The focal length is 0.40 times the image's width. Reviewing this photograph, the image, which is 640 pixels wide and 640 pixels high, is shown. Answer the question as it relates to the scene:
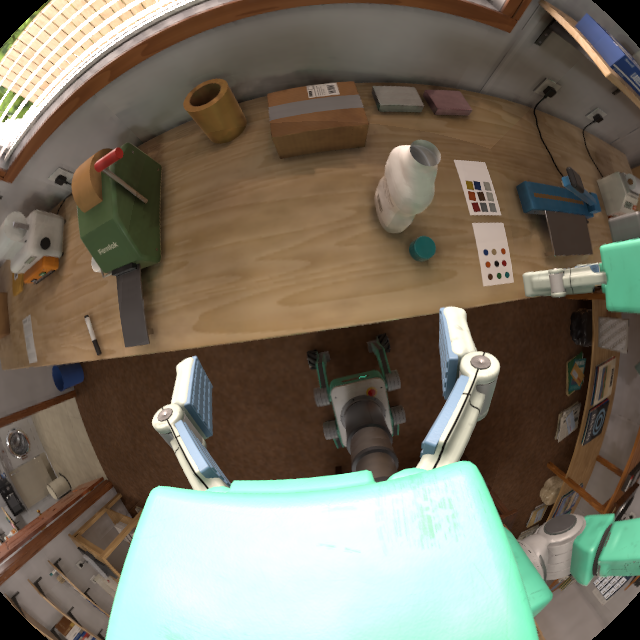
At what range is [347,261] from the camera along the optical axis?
51.2 cm

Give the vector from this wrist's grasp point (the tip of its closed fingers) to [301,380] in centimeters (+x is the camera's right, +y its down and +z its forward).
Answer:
(-10.6, 33.6, 131.6)

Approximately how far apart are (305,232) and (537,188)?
61.7cm

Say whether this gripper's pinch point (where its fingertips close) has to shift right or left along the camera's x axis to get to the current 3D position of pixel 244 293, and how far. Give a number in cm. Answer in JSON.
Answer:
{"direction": "left", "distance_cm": 16.2}

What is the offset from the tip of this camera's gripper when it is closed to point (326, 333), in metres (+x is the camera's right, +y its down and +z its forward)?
(0.038, 0.059, 1.286)

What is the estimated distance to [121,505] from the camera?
166.0 cm

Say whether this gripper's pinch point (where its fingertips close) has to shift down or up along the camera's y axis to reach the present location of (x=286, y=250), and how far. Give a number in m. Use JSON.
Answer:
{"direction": "up", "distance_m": 0.163}

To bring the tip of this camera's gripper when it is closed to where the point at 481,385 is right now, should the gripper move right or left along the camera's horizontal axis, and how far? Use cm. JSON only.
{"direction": "right", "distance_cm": 5.5}

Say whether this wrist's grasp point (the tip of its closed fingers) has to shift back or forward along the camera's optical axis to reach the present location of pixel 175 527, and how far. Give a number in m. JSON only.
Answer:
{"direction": "back", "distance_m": 0.094}

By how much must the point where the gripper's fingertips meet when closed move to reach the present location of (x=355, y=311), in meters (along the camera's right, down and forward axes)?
(0.075, -0.034, 0.393)

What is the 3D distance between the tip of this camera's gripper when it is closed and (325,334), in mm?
1289

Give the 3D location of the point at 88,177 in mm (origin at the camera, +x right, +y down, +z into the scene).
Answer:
(-468, -288, 298)

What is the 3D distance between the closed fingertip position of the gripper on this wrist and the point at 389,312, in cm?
41.7

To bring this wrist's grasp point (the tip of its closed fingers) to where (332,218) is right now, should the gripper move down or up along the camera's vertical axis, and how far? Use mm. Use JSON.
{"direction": "up", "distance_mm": 231}

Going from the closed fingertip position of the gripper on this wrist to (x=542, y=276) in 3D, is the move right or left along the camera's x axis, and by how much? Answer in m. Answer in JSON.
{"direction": "right", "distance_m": 0.205}

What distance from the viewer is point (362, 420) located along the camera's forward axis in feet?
2.730

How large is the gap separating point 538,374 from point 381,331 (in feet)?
4.306

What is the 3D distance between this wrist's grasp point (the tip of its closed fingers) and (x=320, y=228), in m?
0.436

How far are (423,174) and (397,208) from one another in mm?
92

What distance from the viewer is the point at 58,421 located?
5.518 ft
